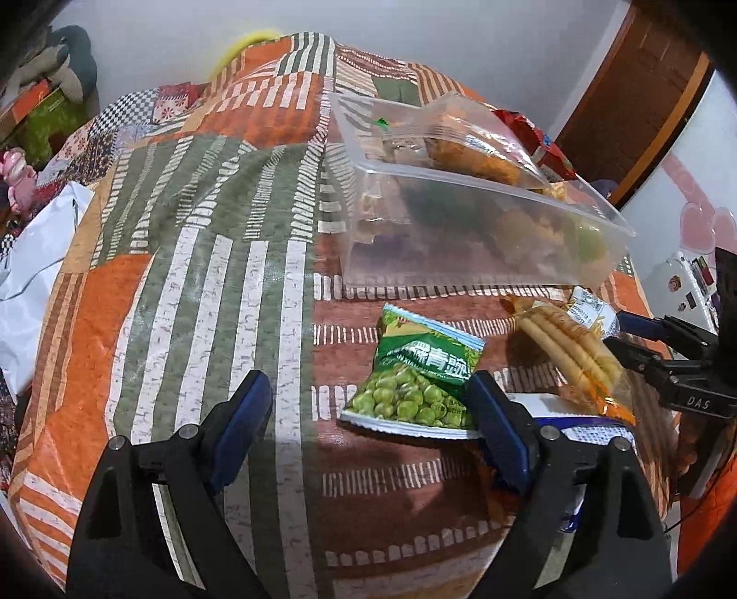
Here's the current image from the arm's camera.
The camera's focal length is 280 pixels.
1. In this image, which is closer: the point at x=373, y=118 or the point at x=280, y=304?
point at x=280, y=304
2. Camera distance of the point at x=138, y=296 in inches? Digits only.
4.6
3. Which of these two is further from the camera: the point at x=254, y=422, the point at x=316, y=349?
point at x=316, y=349
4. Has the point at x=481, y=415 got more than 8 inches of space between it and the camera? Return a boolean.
False
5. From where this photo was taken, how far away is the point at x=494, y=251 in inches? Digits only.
5.9
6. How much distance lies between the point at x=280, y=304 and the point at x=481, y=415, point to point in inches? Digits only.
4.5
